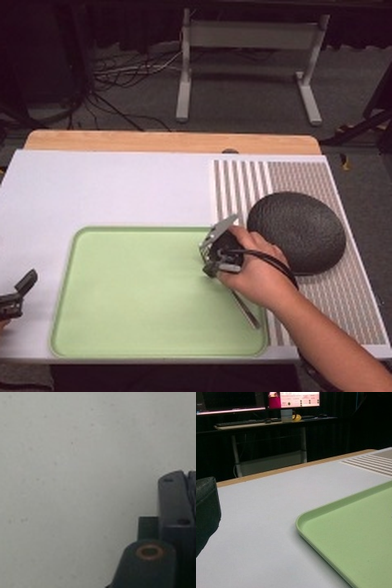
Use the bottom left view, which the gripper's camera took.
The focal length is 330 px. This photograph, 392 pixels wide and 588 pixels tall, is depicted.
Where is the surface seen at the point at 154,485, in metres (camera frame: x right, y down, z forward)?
(0.021, -0.002, 0.123)

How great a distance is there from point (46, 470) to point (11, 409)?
0.029m

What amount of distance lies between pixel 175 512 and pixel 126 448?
5.2 centimetres

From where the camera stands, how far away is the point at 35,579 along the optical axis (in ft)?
0.411

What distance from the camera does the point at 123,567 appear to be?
68 millimetres

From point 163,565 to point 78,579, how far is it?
0.061 metres

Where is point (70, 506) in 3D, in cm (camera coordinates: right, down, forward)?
(-1.0, 0.6, 12.7)

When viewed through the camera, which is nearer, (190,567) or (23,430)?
(190,567)

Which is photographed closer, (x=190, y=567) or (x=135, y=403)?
(x=190, y=567)

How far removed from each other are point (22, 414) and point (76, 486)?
3.7cm

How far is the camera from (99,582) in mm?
121

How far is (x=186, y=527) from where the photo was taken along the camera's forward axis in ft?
0.247

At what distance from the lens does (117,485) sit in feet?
0.411

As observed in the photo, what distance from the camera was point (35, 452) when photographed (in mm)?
133

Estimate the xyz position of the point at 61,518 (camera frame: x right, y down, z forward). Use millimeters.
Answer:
(-13, 11, 127)

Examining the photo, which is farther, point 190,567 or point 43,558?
point 43,558

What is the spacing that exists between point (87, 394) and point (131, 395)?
1.8 cm

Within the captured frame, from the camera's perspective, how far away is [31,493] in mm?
131

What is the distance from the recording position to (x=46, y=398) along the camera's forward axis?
136 millimetres

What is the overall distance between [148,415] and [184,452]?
0.067 ft

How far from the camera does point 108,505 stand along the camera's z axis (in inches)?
4.91
